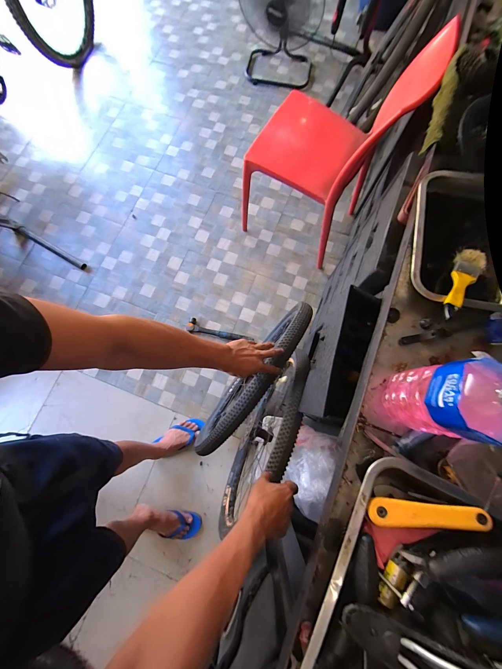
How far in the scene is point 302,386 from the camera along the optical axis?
69.3 centimetres

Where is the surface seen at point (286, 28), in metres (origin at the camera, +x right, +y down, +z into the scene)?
(0.208, -1.817, 1.578)

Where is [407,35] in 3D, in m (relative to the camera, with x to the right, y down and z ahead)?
(0.649, -1.237, 1.101)

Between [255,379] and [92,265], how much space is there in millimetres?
1240

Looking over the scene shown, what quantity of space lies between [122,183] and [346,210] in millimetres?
1280

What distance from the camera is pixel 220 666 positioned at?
565 millimetres

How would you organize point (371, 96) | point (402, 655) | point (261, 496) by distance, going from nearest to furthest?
point (402, 655)
point (261, 496)
point (371, 96)

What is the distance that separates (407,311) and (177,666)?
0.554 metres

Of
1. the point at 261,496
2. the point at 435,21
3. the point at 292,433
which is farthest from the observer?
the point at 435,21

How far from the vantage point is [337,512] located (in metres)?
0.400

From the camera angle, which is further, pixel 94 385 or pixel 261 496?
pixel 94 385

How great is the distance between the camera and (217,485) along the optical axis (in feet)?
3.882

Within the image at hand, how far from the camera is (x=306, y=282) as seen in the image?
1414mm

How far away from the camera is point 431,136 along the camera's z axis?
1.794 feet

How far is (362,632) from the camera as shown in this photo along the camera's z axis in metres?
0.281

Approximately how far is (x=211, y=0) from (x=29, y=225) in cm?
193.9

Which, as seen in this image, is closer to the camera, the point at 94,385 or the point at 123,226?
the point at 94,385

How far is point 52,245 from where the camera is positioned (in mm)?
1435

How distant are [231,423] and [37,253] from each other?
5.005 feet

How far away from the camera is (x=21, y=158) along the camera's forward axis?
1.558 metres

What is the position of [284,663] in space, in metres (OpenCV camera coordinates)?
(0.043, 0.426, 0.344)

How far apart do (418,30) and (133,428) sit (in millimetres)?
2093

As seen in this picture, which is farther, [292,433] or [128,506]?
[128,506]
